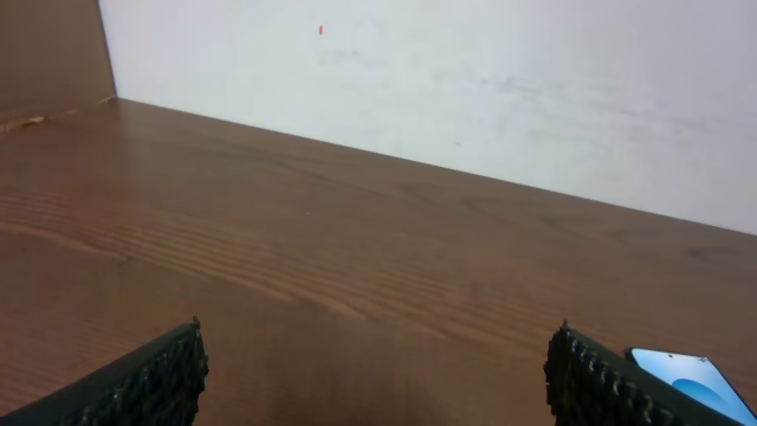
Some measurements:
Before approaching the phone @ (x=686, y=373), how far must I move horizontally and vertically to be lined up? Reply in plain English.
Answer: You point straight at the phone @ (x=686, y=373) after moving 253 mm right and 185 mm down.
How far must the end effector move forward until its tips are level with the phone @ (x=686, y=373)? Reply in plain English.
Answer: The forward distance from the fingertips along the tool axis to the phone @ (x=686, y=373) is 155 mm.
